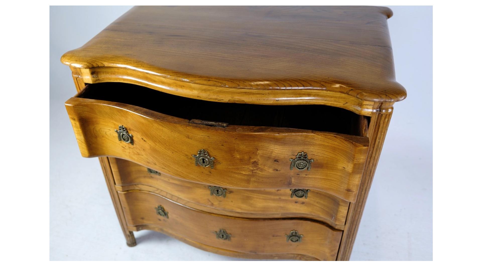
viewer distance to the open drawer front seen at (222, 145):
4.3 ft
farther object (the spot at pixel (114, 171) | the spot at pixel (186, 51)):
the spot at pixel (114, 171)
Euclidean distance the open drawer front seen at (222, 145) to the spot at pixel (264, 120):
1.0 ft
the spot at pixel (186, 51) to the spot at pixel (178, 80) straight line:
0.4 ft
the spot at pixel (178, 80) range from camera:
4.3 ft
